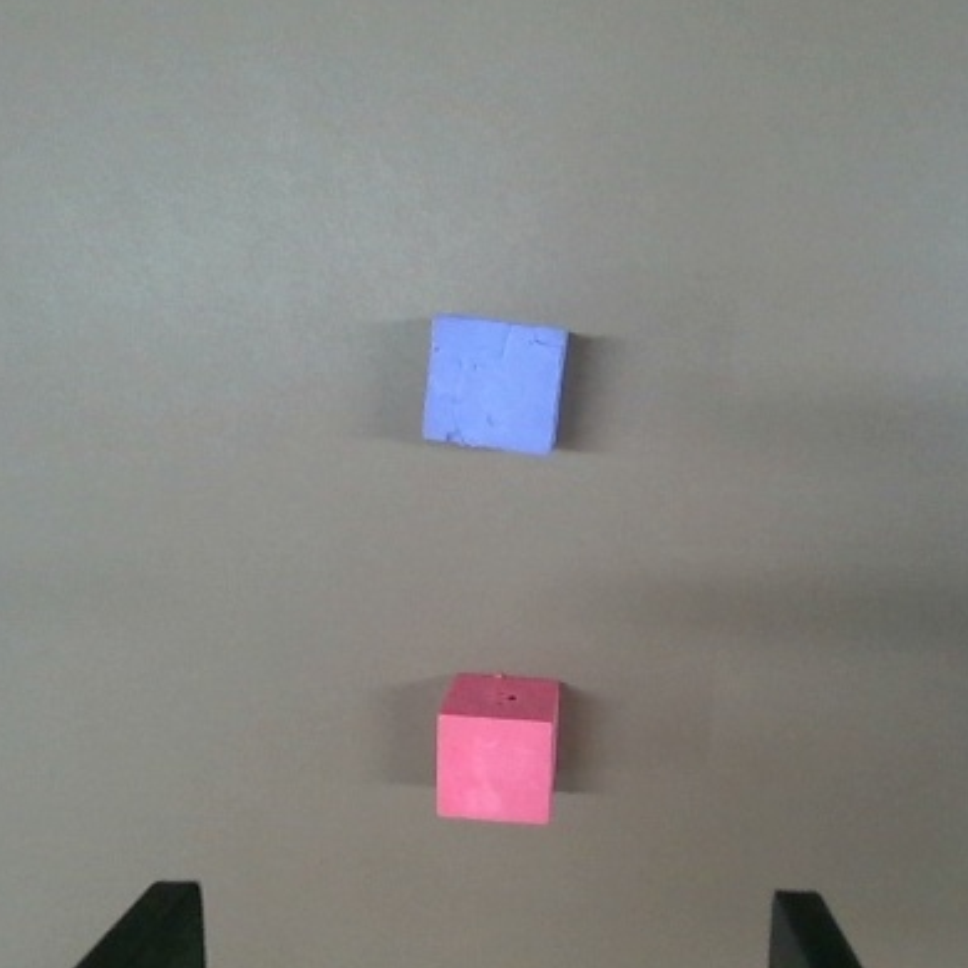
Query: To get the red-pink cube at (x=497, y=748) to the purple-blue cube at (x=497, y=385), which way does it have to go in the frame: down or up?
A) up
B) down
Result: A)
Query: Is the purple-blue cube at (x=497, y=385) slimmer than 3 cm?
A) Yes
B) No
Result: B)
